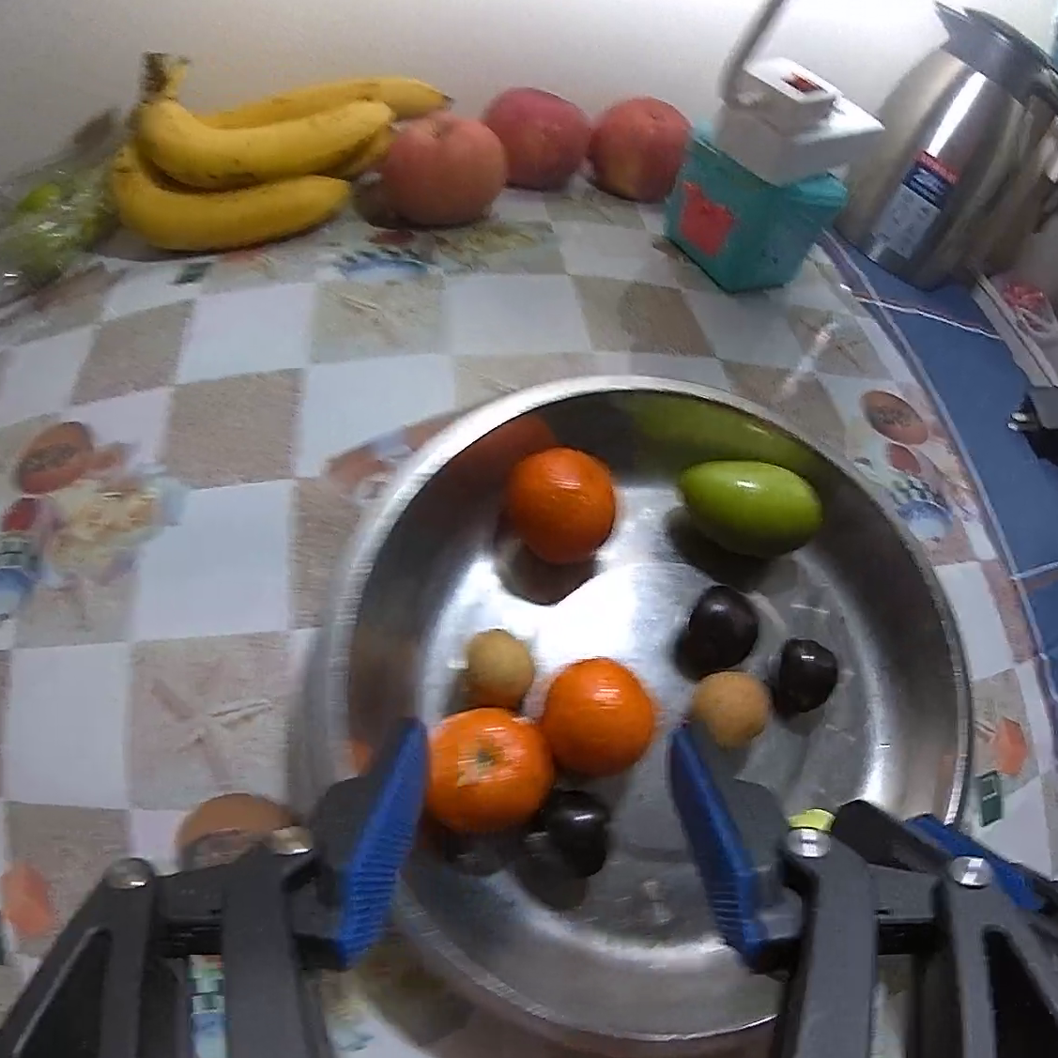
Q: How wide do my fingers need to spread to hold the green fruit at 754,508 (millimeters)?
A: 36 millimeters.
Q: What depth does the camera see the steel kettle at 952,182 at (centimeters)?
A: 28.2 centimeters.
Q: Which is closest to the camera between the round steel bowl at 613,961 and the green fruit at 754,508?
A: The round steel bowl.
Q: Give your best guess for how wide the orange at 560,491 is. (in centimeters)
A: 3.7 centimeters.
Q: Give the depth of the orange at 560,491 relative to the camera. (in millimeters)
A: 188 millimeters.
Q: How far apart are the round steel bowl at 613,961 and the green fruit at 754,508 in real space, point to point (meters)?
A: 0.166 meters.
